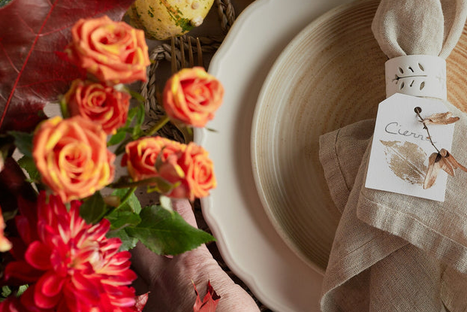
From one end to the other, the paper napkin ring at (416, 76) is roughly 4 cm.
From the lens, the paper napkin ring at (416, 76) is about 42 cm away.
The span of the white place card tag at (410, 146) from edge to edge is 5 cm.
